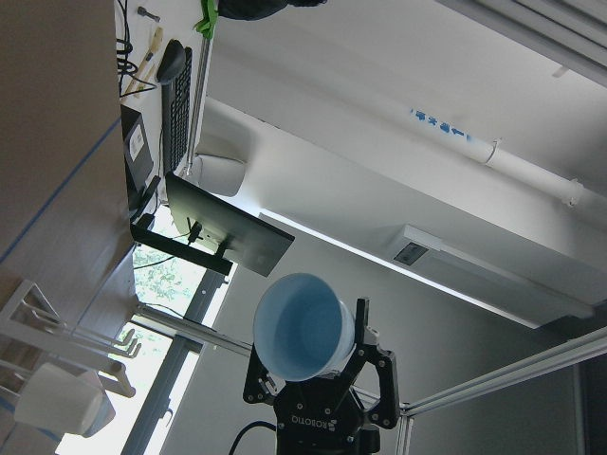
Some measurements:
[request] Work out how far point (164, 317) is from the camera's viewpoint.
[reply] 1.318 meters.
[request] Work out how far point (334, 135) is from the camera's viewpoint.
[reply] 2.397 meters.
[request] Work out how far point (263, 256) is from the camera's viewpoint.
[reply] 1.185 meters.
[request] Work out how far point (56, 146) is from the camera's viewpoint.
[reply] 0.551 meters.
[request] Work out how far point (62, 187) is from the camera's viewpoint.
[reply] 0.607 meters.
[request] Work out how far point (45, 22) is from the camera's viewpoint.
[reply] 0.434 meters.
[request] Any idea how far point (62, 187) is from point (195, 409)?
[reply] 1.964 meters.
